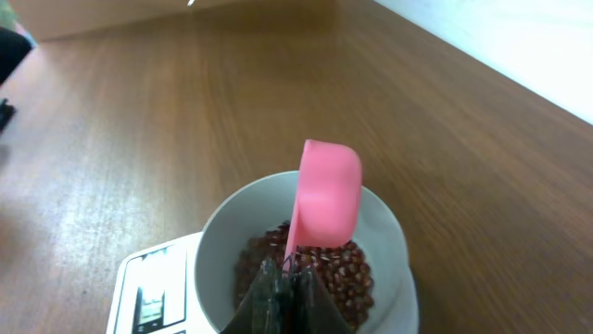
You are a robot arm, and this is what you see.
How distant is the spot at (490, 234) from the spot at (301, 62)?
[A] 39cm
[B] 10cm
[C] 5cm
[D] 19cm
A
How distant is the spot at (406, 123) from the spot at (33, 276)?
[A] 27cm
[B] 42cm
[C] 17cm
B
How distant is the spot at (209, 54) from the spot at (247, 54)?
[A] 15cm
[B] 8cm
B
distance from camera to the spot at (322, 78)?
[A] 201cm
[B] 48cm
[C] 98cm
B
